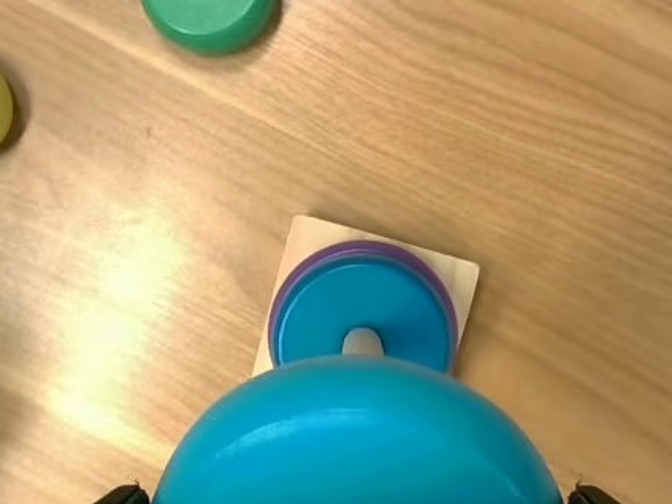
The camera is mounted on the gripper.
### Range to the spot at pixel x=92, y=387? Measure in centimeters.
Depth: 29.1 centimeters.

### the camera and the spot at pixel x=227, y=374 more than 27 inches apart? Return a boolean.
False

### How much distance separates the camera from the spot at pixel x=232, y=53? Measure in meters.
0.283 meters or so.

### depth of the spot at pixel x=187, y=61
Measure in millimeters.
Depth: 285 millimeters.

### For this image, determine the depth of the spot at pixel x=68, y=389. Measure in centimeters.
It's roughly 29.1 centimeters from the lens.

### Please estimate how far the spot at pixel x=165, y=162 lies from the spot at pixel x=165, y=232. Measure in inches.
Approximately 1.2 inches.

